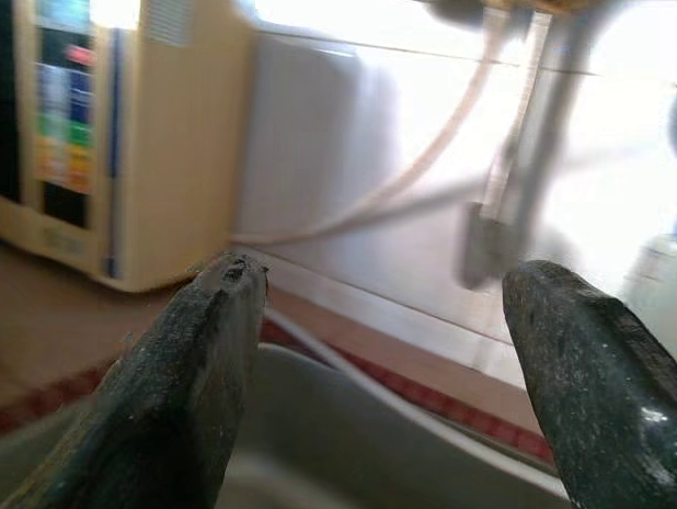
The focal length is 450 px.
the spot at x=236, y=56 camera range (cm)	42.5
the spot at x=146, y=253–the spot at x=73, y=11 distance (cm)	20.1
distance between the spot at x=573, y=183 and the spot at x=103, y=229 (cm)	40.6
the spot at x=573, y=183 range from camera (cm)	36.5
